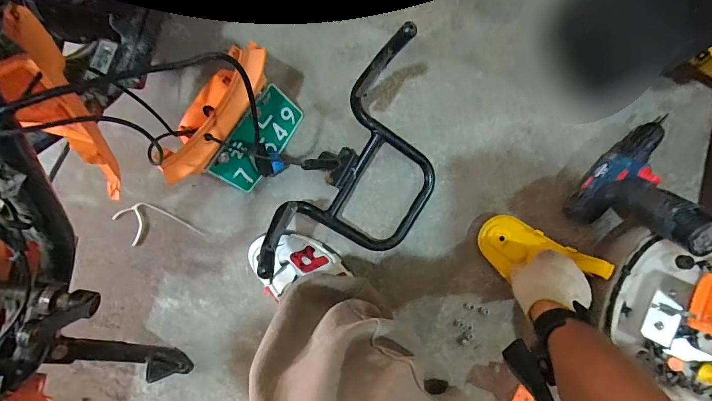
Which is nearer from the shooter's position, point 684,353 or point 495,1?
point 684,353

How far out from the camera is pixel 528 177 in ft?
2.068

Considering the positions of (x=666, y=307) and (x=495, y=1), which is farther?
(x=495, y=1)

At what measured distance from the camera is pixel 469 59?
0.653 m

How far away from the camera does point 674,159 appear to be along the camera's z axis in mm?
634

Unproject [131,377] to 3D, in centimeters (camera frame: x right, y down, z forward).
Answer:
(-35.7, 28.1, 62.8)

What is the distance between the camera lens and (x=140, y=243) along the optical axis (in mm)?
644

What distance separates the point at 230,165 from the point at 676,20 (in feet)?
1.904

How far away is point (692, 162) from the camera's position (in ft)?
2.080

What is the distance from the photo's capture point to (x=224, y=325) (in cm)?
63.2

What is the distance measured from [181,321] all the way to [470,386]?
0.467 metres

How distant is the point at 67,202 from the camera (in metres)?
0.659

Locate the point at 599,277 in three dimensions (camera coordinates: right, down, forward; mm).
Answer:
(331, 104, 538)

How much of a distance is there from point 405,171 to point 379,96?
132 mm

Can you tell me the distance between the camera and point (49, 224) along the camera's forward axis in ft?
1.279

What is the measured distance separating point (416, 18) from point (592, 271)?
1.583ft

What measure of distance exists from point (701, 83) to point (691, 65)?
5.5cm

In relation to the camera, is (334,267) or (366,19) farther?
(366,19)

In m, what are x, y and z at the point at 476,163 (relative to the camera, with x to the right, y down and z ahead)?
(0.196, -0.059, 0.640)

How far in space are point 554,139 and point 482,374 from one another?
397 millimetres

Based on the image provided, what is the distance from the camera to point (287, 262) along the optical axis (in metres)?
0.571
